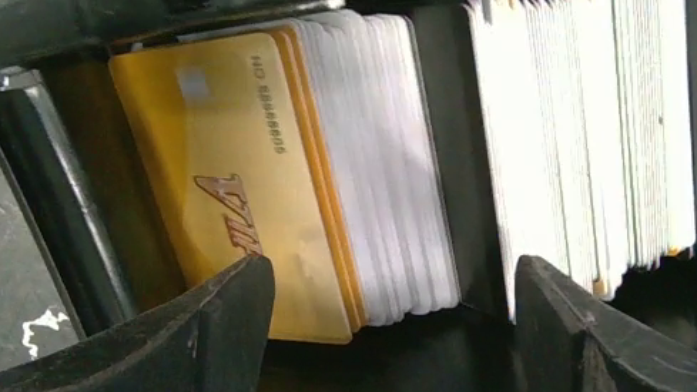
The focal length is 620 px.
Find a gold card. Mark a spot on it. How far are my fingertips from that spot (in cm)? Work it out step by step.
Where the fingertips would meet: pixel (390, 267), depth ~ 14.9 cm
Gold card: pixel (214, 113), depth ~ 15.0 cm
Ahead = object depth - fingertip depth = 15.0 - 14.9 = 0.1 cm
Right of the fingertips ~ -4.3 cm
Down from the fingertips ~ -3.7 cm
Straight-line distance = sqrt(ahead**2 + right**2 + down**2) = sqrt(0.1**2 + (-4.3)**2 + (-3.7)**2) = 5.7 cm
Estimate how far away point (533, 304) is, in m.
0.126
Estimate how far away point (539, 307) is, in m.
0.120
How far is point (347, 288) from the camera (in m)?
0.167
